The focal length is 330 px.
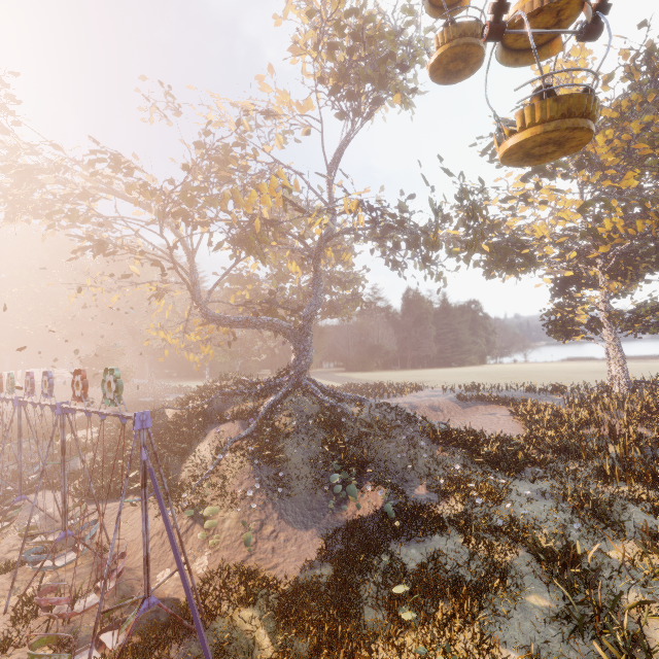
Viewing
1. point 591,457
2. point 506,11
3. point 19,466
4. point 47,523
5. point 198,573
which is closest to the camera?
point 506,11

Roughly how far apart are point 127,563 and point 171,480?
13.9 ft

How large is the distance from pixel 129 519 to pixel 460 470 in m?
16.8

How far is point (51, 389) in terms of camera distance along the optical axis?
12.5 metres

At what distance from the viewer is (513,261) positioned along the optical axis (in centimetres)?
3011

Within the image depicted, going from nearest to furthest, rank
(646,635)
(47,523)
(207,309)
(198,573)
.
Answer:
1. (646,635)
2. (198,573)
3. (47,523)
4. (207,309)

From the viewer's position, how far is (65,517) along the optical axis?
37.8ft

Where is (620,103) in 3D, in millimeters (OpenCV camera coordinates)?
(22553, -17524, 25547)

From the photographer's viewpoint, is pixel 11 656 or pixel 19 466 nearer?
pixel 11 656

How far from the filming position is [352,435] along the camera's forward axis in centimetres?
1917

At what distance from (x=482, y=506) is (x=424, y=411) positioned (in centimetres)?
2104

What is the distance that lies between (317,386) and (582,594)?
18.0 meters

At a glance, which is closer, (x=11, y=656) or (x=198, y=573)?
(x=11, y=656)

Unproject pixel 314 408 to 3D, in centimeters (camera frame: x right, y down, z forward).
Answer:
(-99, 522, 2184)

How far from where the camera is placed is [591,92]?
5977 mm

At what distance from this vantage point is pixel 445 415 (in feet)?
111

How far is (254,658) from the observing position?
837 cm

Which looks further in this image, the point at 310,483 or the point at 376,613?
the point at 310,483

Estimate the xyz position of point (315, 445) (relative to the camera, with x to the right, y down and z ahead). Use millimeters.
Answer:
(-802, 6680, 19000)

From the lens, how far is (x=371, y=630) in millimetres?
8898

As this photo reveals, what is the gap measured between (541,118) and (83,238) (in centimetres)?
2394

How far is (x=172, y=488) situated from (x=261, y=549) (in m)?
6.58

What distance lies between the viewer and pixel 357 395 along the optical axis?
24.3 m
